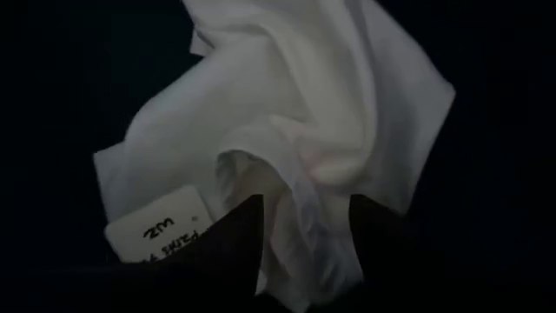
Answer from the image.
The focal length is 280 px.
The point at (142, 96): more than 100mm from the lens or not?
Yes
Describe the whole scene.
A crumpled piece of white cloth is spread out against a very dark background. A pale tag with dark handwriting is at its lower left. Two dark gripper jaws reach in from the bottom, in front of the cloth.
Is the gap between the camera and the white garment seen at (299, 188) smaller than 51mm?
No
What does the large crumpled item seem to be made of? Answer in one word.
Fabric
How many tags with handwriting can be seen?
Just one
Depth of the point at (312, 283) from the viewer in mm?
Depth: 131mm.
